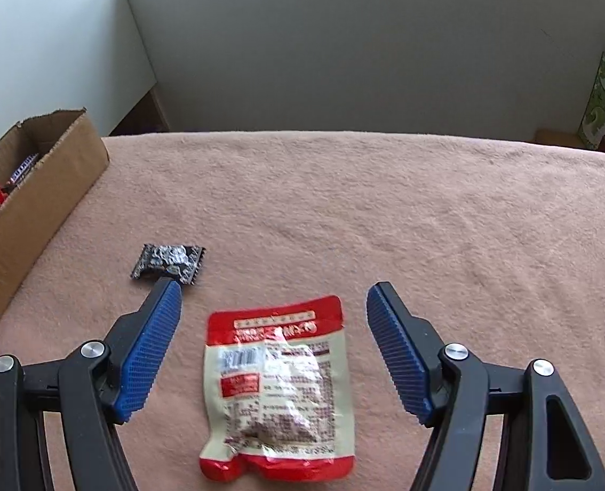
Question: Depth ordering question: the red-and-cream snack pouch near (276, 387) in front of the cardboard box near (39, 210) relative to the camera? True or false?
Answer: True.

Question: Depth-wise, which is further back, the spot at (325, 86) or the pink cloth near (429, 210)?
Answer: Ranking the spot at (325, 86) and the pink cloth near (429, 210) by depth, the farther comes out as the spot at (325, 86).

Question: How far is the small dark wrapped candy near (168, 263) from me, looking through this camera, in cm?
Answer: The estimated depth of the small dark wrapped candy near (168, 263) from the camera is 20 cm.

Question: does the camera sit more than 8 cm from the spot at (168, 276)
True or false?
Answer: True.

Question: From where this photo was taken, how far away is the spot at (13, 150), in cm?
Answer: From where the picture was taken, the spot at (13, 150) is about 27 cm away.

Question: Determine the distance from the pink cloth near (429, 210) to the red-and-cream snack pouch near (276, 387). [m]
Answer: The real-world distance between the pink cloth near (429, 210) and the red-and-cream snack pouch near (276, 387) is approximately 0.15 m.

